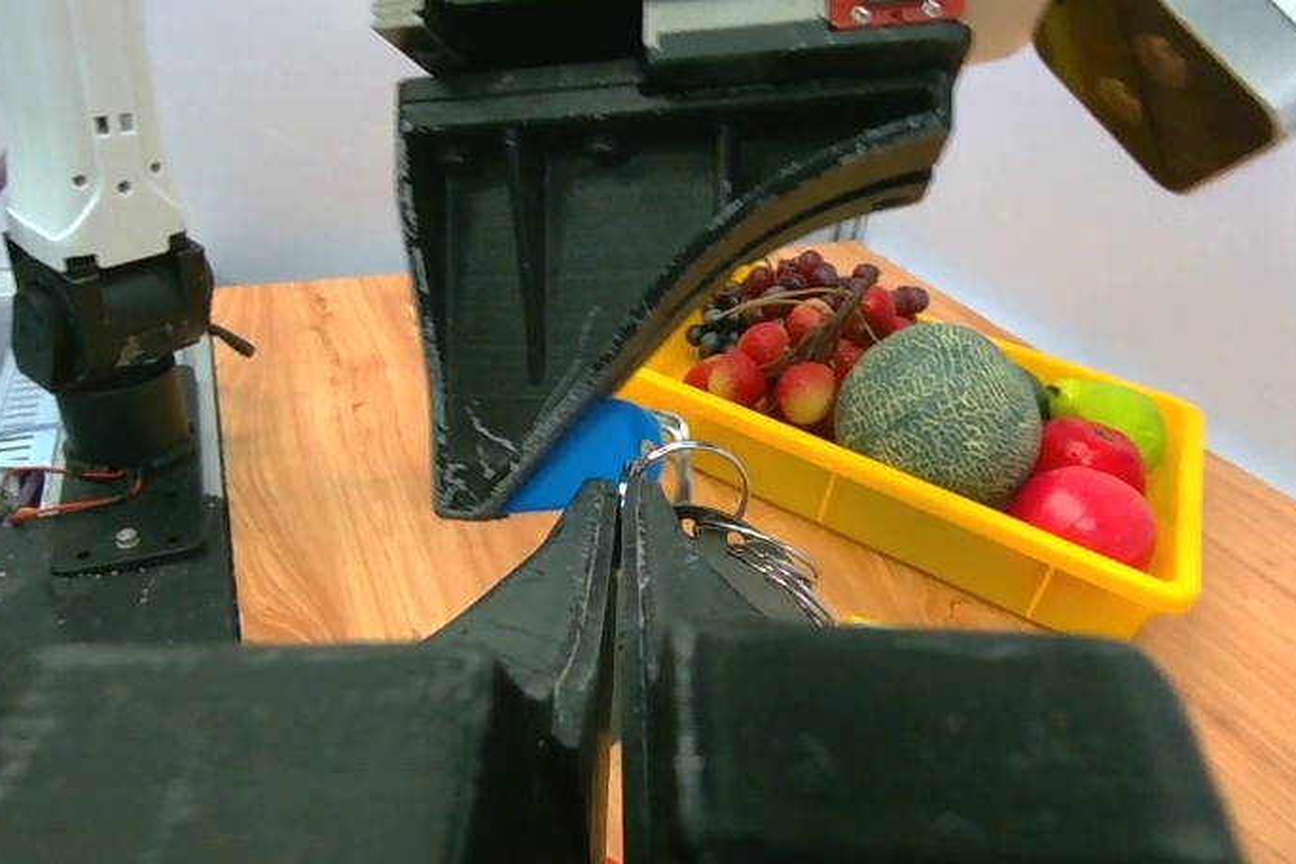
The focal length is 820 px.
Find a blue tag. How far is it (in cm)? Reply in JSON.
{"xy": [601, 446], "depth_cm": 16.5}
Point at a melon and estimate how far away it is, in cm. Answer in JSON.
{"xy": [936, 414], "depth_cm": 45.0}
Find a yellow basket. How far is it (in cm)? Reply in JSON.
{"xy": [914, 522], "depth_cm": 46.4}
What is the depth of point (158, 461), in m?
0.468
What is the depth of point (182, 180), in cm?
68.9
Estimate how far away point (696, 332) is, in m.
0.642
